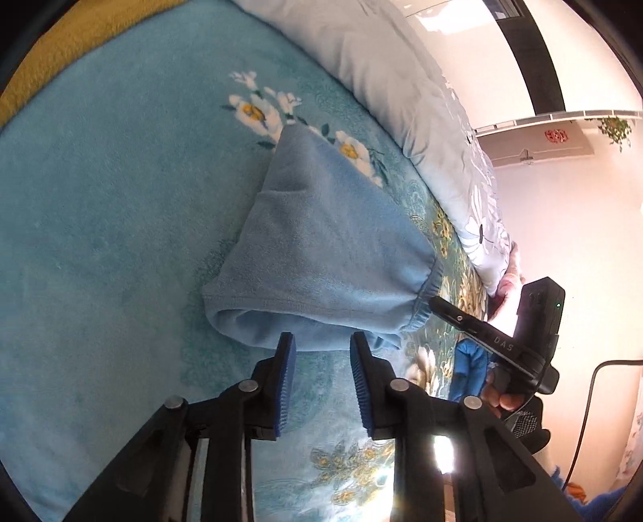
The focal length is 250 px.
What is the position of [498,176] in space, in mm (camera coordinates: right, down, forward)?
(2171, -1200, 2244)

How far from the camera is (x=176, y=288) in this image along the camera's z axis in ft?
0.541

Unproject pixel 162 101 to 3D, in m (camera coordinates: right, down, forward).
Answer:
(-0.145, -0.159, 0.148)

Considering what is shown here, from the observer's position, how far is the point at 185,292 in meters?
0.170

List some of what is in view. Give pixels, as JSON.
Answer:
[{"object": "teal floral blanket", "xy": [100, 200]}, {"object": "mustard cloth", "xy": [72, 48]}, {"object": "light blue fleece garment", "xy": [321, 249]}]

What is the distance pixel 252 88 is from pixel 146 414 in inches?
13.12

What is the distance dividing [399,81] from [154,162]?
0.435 m

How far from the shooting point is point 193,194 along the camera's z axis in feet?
0.581

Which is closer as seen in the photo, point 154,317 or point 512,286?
point 154,317

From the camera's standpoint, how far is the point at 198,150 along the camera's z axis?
17.9 centimetres

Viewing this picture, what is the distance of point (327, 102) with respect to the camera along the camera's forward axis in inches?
11.44

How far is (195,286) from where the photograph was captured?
17.6cm

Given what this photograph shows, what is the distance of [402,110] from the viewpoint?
33.5cm

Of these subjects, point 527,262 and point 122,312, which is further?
point 527,262

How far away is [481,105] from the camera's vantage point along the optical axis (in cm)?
112.8

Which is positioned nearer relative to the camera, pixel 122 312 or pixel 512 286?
pixel 122 312

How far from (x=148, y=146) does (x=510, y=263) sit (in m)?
1.166

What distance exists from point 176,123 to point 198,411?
8.77 inches
